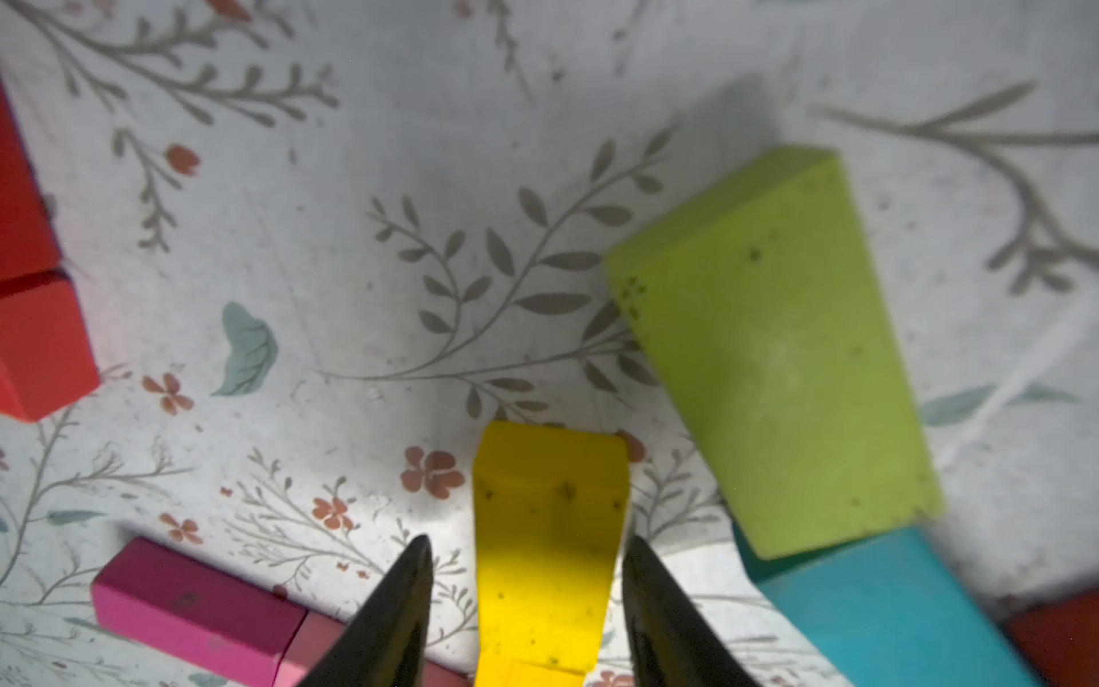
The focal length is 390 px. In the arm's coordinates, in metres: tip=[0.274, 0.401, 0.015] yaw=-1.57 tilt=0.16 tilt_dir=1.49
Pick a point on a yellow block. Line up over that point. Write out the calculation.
Yellow block: at (550, 522)
Going straight down, the gripper lands at: (534, 555)
Error right in the image ≈ 0.004 m
Error up in the image ≈ 0.025 m
Image right, in the arm's axes = (cos(yaw), sin(yaw)) = (cos(-1.57), sin(-1.57)) = (0.001, -1.000)
Image up, in the arm's axes = (-sin(yaw), cos(yaw)) = (1.000, 0.001)
Move = error right * image right + error up * image up = 0.004 * (0.001, -1.000) + 0.025 * (1.000, 0.001) = (0.025, -0.004) m
New position = tip + move = (0.274, 0.401) + (0.025, -0.004) = (0.299, 0.397) m
Length of the move = sqrt(0.025^2 + (-0.004)^2) = 0.025 m
Lined up before the move (within 0.02 m)? 0.025 >= 0.02, so no
